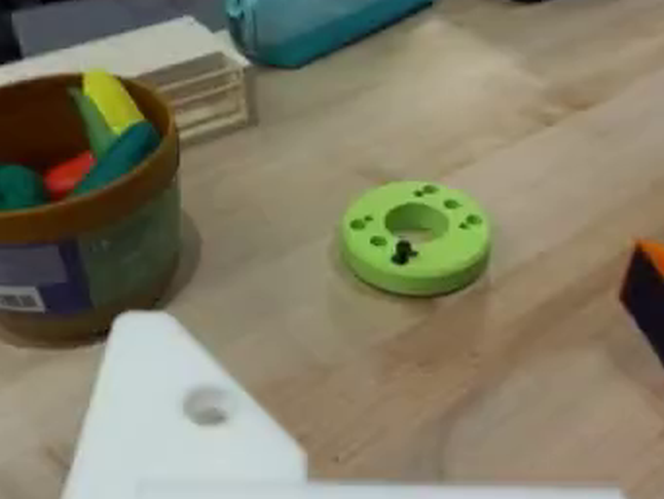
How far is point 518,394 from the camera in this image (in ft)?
1.161

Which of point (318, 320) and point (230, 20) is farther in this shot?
point (230, 20)

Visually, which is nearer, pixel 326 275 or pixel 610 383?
pixel 610 383

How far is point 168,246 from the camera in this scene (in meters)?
0.388

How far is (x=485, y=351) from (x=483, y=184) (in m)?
0.149

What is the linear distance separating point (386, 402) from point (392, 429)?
16mm

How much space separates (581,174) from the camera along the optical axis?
493mm

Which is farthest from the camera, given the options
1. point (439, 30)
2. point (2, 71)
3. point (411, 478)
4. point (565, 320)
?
point (439, 30)

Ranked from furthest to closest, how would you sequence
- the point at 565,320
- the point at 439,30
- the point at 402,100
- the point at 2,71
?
the point at 439,30 > the point at 402,100 > the point at 2,71 > the point at 565,320

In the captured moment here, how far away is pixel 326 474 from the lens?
32.2 cm

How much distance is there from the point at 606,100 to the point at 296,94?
0.246 meters

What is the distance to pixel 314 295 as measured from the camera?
40.7 cm

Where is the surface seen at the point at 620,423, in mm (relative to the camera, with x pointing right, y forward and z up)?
(135, 341, -82)

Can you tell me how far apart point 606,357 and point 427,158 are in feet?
0.650

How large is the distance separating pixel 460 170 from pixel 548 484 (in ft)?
0.786

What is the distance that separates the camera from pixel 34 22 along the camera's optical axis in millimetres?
1419

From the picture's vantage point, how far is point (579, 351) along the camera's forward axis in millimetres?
374

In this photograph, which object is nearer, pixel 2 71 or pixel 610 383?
pixel 610 383

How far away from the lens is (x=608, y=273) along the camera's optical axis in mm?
417

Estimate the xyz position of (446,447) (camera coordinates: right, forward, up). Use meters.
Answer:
(0.053, 0.331, -0.091)

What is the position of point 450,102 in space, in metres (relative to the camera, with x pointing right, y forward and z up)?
(0.095, 0.570, 0.118)

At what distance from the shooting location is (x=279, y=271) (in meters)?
0.422

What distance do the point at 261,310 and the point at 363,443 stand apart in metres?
0.101
